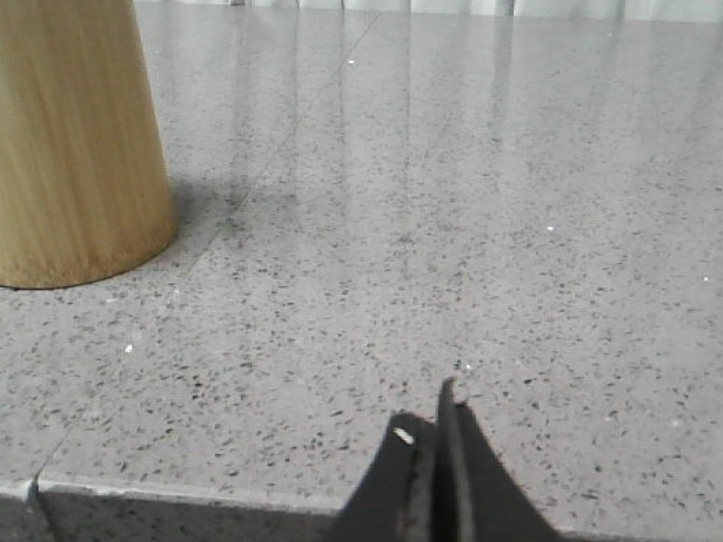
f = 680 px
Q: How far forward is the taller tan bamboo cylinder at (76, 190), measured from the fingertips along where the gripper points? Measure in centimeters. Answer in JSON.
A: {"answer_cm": 14.2}
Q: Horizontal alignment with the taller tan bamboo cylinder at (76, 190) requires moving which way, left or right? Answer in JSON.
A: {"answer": "left"}
